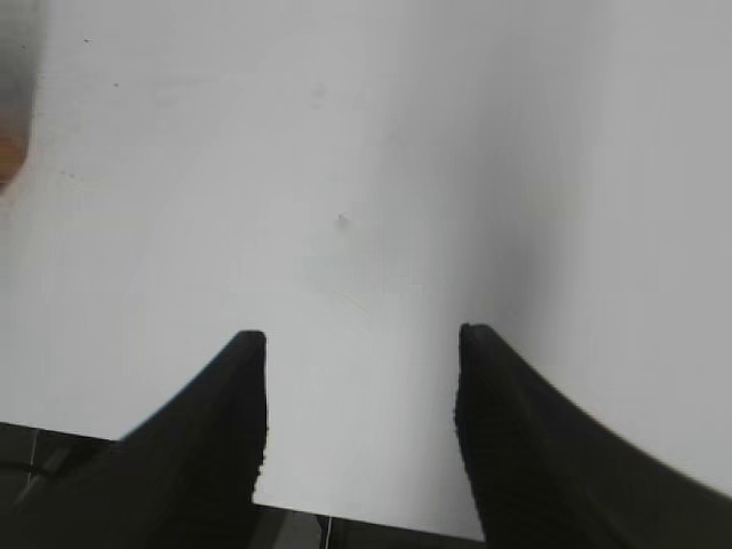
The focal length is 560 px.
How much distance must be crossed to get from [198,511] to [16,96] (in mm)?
400

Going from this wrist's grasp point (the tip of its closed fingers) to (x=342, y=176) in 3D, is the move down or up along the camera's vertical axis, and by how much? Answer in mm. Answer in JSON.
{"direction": "up", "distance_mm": 77}

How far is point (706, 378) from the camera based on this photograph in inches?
14.37

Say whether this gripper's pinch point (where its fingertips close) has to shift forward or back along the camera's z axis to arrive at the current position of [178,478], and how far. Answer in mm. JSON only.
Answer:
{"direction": "back", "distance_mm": 52}

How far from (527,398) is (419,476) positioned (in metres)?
0.309

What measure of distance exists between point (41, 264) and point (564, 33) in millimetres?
379

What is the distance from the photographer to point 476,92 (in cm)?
37.2

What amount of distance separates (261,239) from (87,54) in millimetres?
171

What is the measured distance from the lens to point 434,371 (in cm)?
37.1

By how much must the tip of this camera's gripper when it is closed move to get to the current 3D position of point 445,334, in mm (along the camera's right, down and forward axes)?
(52, 28, 250)

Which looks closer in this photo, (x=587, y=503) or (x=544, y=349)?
(x=587, y=503)

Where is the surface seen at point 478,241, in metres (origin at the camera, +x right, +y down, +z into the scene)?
(0.073, -0.008, 0.371)

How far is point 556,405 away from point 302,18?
34.9cm

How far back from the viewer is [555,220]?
1.212 ft

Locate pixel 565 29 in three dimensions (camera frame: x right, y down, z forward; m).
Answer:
(0.129, -0.147, 0.371)

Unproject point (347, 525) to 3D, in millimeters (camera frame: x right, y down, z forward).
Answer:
(-15, 187, 389)

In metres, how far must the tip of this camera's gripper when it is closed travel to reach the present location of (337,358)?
0.257

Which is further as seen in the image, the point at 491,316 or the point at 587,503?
the point at 491,316

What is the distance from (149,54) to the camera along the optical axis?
37.9 cm

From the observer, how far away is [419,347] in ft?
1.219

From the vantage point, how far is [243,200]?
0.376 metres

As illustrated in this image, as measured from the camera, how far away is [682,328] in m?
0.366

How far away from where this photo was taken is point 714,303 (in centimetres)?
36.5

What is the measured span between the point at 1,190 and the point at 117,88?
0.104 metres
